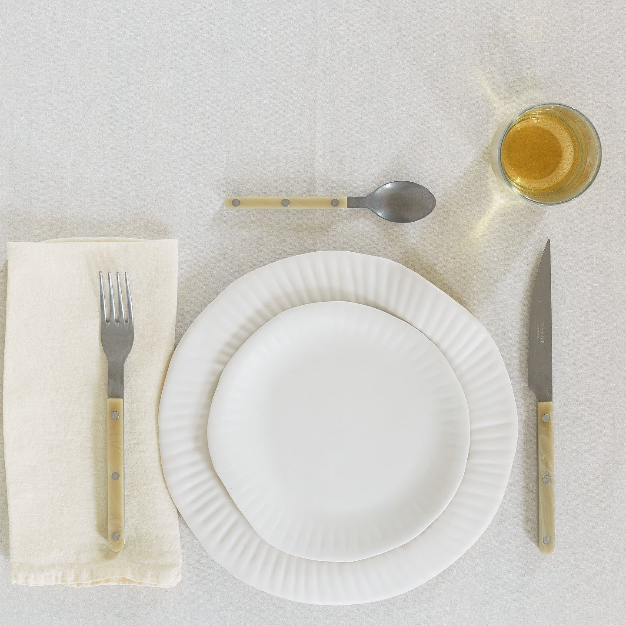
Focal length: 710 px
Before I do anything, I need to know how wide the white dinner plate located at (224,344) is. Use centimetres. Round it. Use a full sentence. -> The white dinner plate located at (224,344) measures 26 centimetres across.
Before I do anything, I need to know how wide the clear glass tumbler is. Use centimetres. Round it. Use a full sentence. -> The clear glass tumbler measures 7 centimetres across.
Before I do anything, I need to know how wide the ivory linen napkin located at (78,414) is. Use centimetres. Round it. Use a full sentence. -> The ivory linen napkin located at (78,414) measures 11 centimetres across.
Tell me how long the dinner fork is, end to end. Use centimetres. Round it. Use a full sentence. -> The longest side of the dinner fork is approximately 20 centimetres.
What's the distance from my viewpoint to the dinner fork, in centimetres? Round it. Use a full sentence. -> The dinner fork is at a depth of 53 centimetres.
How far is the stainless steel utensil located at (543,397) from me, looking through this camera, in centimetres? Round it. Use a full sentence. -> From the viewpoint of this photo, the stainless steel utensil located at (543,397) is 54 centimetres away.
